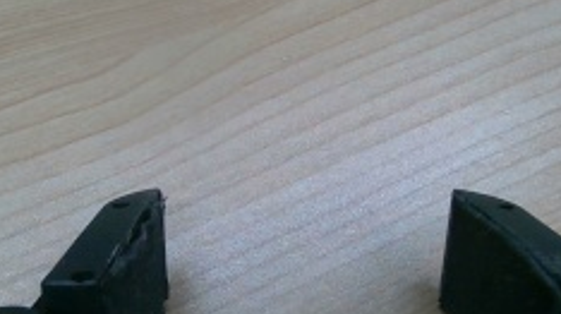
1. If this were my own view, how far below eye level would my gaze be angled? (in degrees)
55
